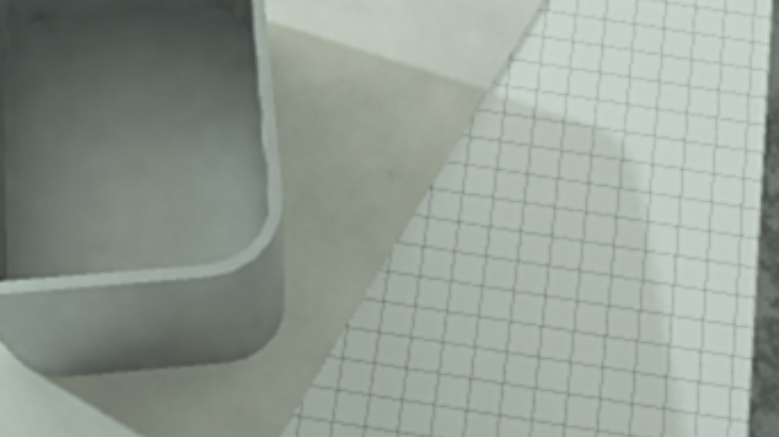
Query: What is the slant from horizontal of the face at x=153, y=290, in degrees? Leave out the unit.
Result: 88
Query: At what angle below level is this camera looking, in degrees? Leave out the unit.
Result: 70
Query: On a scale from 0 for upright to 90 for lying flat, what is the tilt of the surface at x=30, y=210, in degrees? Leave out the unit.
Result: 90
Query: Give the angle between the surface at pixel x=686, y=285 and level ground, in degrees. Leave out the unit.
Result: 0
